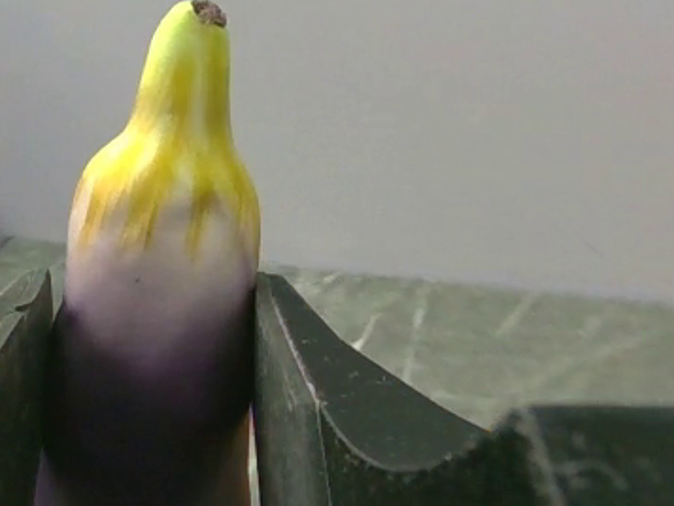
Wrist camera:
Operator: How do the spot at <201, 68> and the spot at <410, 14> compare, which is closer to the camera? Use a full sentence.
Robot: The spot at <201, 68> and the spot at <410, 14> differ in depth, and the closer of them is the spot at <201, 68>.
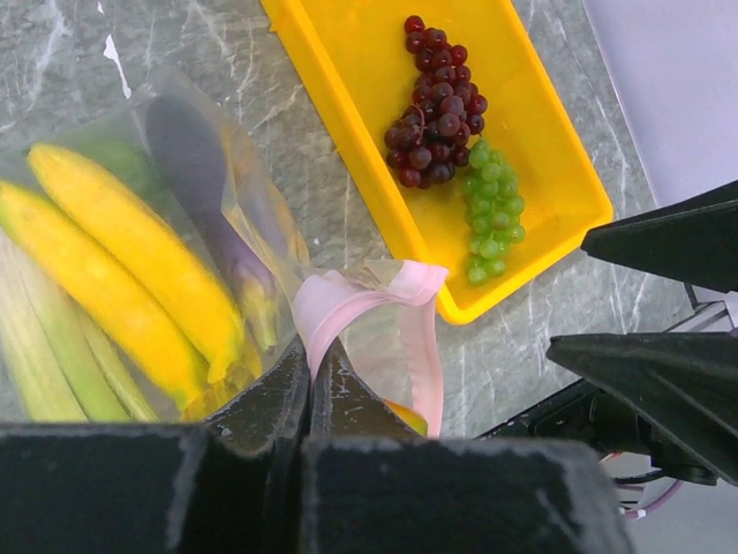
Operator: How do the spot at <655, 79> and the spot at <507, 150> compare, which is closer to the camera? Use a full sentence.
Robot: The spot at <655, 79> and the spot at <507, 150> differ in depth, and the closer of them is the spot at <507, 150>.
